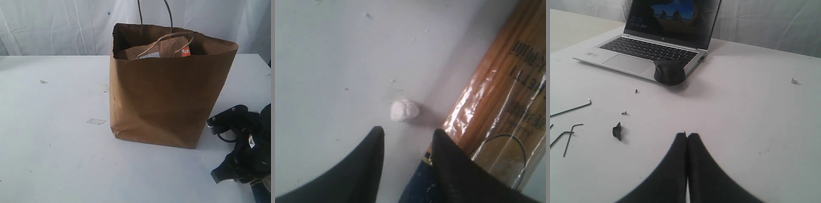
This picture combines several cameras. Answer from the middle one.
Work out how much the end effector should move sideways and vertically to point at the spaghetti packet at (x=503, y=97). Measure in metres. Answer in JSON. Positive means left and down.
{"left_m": -0.061, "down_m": -0.021}
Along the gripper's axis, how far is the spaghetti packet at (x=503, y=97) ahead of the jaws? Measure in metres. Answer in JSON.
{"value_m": 0.028}
